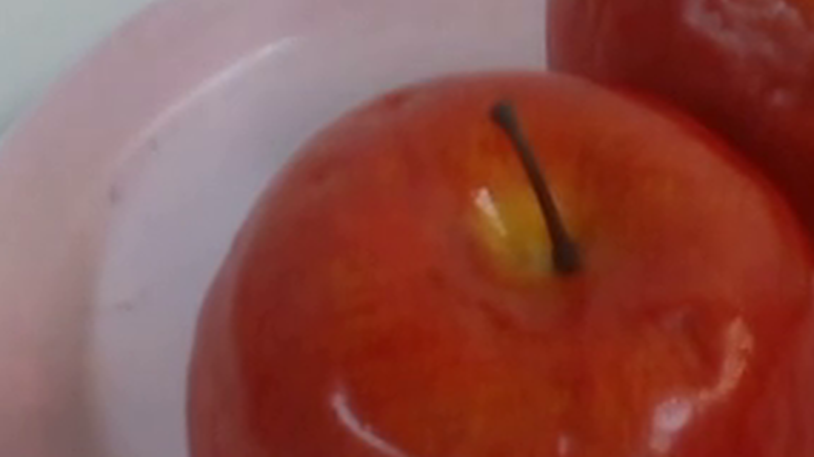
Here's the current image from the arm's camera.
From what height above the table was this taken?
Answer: 22.2 cm
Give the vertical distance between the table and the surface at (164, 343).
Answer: 0.0 cm
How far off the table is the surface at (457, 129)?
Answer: 8.1 cm
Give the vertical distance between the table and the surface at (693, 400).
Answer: 7.1 cm
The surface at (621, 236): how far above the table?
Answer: 7.6 cm
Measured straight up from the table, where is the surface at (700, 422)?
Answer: 6.9 cm
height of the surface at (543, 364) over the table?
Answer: 7.7 cm
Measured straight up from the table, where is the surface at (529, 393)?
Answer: 7.7 cm
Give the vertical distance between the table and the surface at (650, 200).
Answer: 7.7 cm
